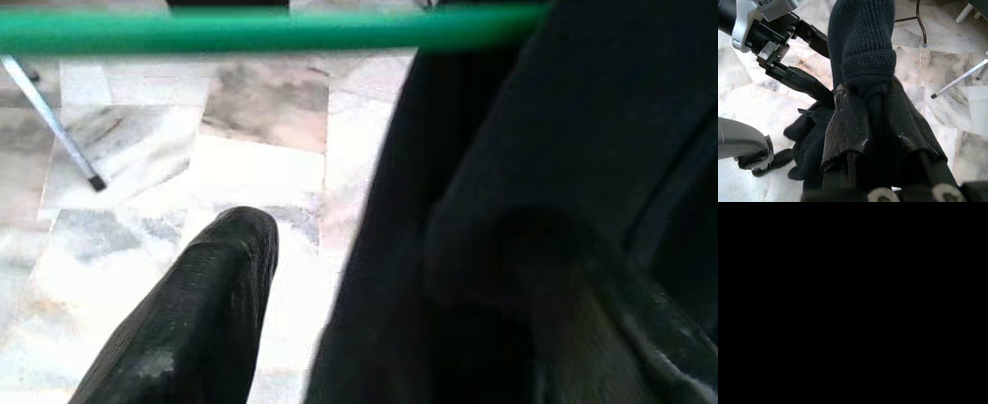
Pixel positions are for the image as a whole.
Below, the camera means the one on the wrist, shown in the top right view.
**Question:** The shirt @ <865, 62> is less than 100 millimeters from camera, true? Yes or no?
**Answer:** Yes

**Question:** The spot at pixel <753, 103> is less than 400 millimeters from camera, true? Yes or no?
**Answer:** No

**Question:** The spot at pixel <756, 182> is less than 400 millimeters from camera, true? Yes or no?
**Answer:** No

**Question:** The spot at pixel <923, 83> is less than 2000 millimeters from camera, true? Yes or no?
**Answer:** Yes

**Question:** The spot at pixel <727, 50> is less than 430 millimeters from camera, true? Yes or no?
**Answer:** No

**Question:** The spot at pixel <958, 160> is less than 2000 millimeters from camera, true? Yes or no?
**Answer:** Yes

